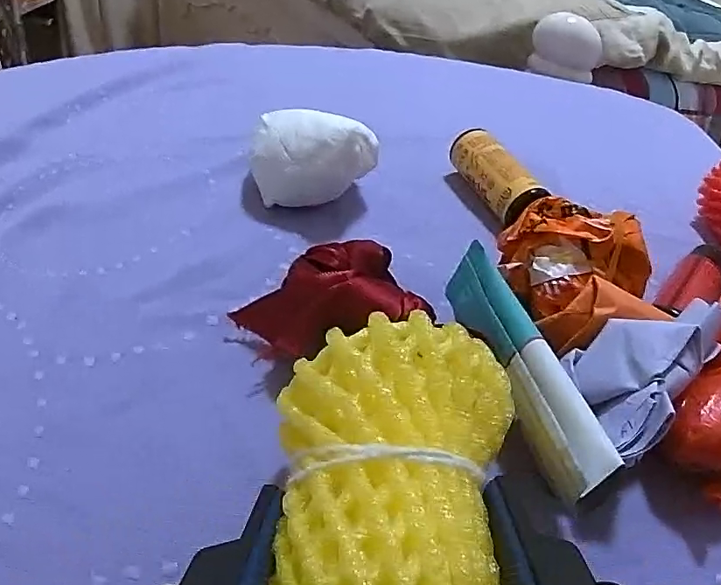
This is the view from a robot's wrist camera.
> How far back from the lens is the spot at (359, 349)?
A. 6.8 cm
B. 11.2 cm
B. 11.2 cm
> What's the depth of the spot at (503, 157) in this frame?
A. 22.1 cm
B. 36.7 cm
A. 22.1 cm
> Who is nearer to the camera, the spot at (271, 106) or the spot at (356, 149)?
A. the spot at (356, 149)
B. the spot at (271, 106)
A. the spot at (356, 149)
